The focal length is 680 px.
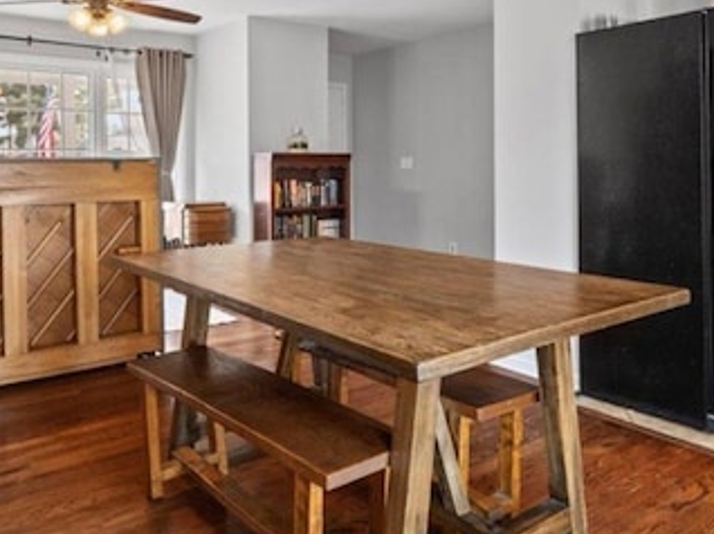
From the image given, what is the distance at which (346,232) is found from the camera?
5.96m

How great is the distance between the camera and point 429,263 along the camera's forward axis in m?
2.38

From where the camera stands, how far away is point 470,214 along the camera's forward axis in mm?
6597

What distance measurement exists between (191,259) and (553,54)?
2.07 m

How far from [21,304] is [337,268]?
2.10 m

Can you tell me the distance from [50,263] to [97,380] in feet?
2.17

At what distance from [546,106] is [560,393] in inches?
75.1

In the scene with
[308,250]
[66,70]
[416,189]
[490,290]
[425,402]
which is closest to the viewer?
[425,402]

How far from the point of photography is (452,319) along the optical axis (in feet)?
5.19

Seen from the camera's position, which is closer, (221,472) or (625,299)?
(625,299)

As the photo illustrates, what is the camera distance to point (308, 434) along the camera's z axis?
5.89ft

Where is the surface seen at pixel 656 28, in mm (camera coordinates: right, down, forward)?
(1349, -1073, 2826)

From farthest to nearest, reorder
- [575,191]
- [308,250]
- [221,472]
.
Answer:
[575,191] → [308,250] → [221,472]

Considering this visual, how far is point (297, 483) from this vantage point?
1720 millimetres

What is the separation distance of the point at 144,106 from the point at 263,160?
1420 mm

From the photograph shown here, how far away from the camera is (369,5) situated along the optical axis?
5362mm

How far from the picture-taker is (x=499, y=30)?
359cm

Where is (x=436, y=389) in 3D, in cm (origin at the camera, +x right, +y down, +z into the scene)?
(19, 27, 160)

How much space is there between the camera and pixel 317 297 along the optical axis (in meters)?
1.86

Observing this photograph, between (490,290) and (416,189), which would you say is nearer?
(490,290)

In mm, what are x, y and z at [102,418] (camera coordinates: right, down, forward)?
(-1129, 652, 3254)

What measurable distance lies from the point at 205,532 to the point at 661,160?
2304 mm

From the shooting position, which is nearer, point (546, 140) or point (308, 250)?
point (308, 250)
